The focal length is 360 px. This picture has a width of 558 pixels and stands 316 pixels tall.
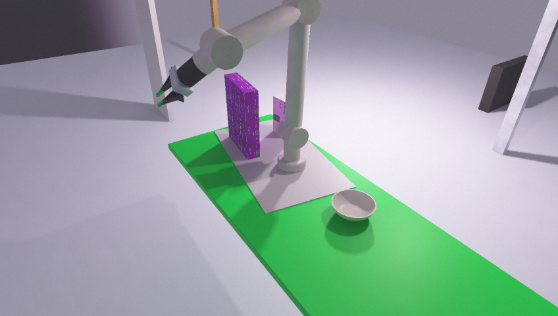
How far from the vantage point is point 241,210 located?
1.170m

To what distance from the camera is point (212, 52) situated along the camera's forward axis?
0.855 meters

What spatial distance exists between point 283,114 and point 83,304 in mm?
1269

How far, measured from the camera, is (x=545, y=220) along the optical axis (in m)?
2.162

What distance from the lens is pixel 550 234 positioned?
81.47 inches

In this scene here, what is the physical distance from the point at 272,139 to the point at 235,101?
26.4 cm

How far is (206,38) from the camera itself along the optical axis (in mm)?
888

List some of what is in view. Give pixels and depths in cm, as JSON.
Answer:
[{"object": "box", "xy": [243, 114], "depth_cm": 132.8}, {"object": "bowl", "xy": [353, 205], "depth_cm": 118.9}]

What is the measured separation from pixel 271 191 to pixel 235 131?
0.340 m

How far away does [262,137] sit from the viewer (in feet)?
5.137

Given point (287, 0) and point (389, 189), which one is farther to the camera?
point (389, 189)

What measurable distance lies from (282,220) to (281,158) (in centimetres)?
29.9

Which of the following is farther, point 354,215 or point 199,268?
point 199,268

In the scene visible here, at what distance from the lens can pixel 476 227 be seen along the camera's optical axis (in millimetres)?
2111

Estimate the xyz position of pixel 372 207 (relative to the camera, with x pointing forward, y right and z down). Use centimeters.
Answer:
(114.5, 29.8, 15.8)

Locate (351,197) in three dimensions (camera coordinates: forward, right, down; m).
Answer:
(1.201, 0.240, 0.132)

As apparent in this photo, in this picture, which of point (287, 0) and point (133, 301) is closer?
point (287, 0)

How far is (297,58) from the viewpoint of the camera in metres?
1.135
